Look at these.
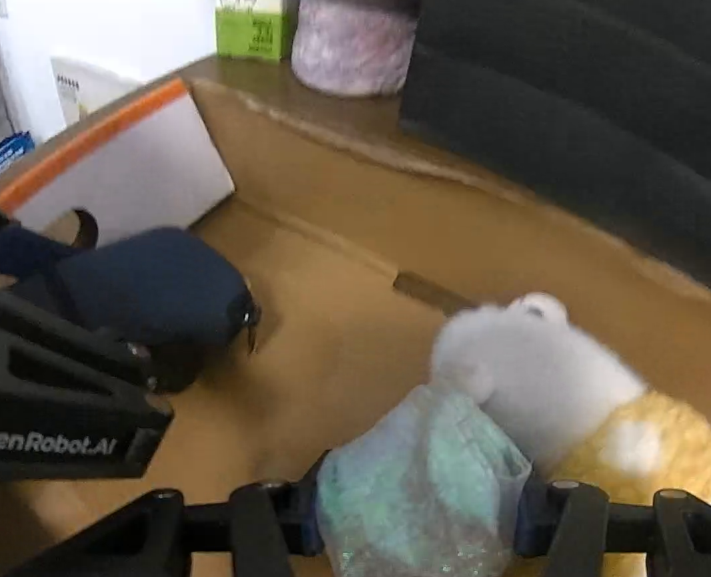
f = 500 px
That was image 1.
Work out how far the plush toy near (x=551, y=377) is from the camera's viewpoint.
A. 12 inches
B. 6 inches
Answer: B
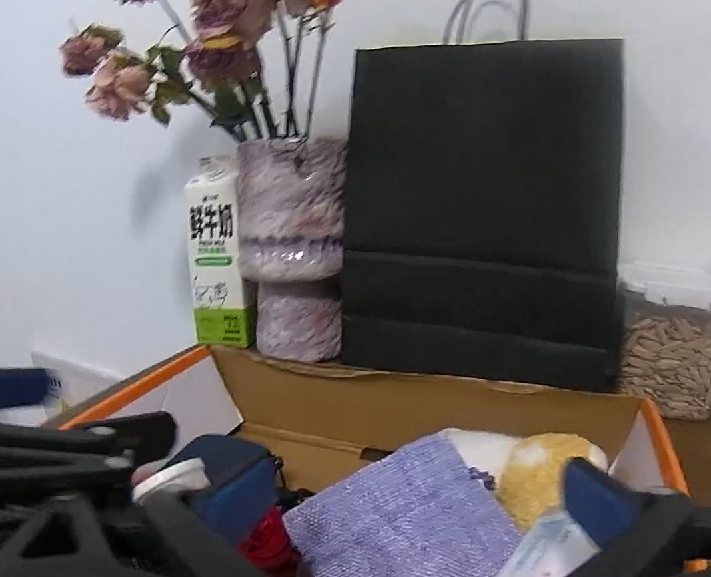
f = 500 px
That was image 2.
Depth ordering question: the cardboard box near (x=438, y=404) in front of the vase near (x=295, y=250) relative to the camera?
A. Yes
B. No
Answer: A
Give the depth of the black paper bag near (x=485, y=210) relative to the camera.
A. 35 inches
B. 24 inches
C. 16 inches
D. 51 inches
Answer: C
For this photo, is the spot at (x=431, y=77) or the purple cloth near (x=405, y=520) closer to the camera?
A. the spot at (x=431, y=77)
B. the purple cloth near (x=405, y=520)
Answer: B
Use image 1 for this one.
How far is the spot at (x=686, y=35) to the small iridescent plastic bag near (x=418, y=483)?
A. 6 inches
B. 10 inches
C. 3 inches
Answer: B
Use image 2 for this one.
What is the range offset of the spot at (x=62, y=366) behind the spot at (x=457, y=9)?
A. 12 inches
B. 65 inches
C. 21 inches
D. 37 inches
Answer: C
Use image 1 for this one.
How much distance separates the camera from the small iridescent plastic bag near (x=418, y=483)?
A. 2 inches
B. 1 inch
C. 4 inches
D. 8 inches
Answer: C
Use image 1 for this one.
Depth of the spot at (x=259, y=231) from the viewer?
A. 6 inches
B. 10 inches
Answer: B
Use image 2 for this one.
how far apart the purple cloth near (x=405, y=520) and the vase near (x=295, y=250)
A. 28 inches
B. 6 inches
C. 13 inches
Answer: C
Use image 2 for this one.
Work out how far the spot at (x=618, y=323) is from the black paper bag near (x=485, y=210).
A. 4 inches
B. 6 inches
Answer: B
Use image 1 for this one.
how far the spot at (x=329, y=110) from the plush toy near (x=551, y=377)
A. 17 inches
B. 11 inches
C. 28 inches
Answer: B
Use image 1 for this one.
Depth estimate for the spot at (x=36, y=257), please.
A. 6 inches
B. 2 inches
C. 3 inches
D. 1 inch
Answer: A
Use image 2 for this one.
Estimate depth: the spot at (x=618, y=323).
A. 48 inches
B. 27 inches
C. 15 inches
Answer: C
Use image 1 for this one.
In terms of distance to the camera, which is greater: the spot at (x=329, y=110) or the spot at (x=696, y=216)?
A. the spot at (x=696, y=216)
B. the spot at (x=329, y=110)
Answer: B
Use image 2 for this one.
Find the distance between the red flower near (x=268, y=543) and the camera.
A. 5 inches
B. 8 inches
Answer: B
